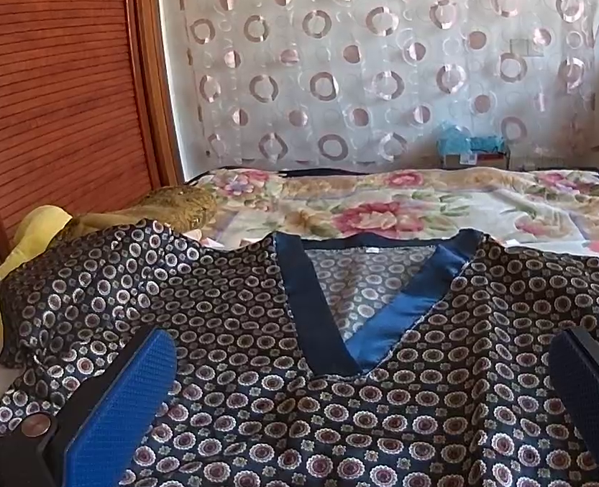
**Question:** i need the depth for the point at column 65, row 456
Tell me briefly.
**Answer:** Roughly 66 millimeters from the viewpoint.

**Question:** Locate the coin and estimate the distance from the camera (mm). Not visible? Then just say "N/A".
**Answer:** N/A

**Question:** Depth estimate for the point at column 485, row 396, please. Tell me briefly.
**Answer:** Somewhere near 249 millimeters.

